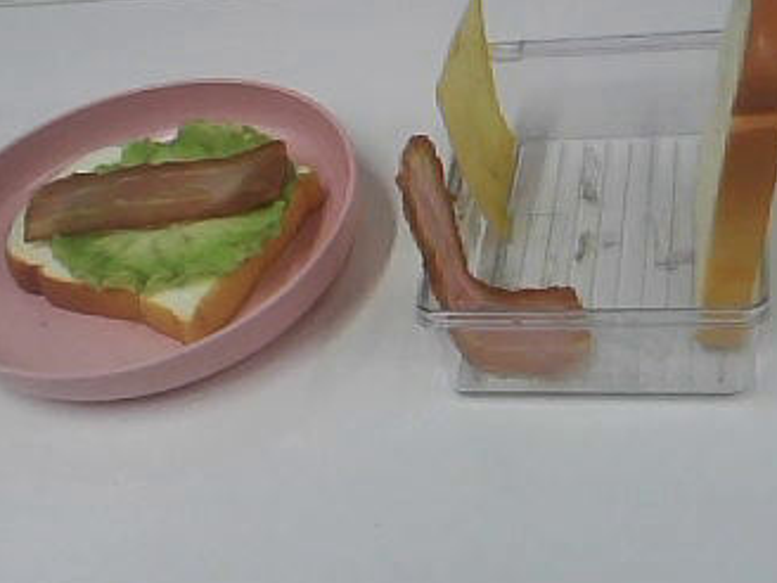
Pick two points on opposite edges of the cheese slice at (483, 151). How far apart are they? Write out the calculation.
True span ≈ 9.0 cm
Opposite edges: (455, 31), (503, 236)
Span in the image = √((503 − 455)² + (236 − 31)²) = 211 px
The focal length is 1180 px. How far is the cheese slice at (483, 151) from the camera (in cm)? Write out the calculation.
Depth = focal length × true span ÷ span in the image = 1180 × 9.0 ÷ 211 = 50.3 cm
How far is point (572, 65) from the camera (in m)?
0.567
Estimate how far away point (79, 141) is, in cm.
61.0
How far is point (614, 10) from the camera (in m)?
0.659
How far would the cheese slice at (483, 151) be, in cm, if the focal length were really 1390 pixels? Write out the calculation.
Depth = focal length × true span ÷ span in the image = 1390 × 9.0 ÷ 211 = 59.3 cm
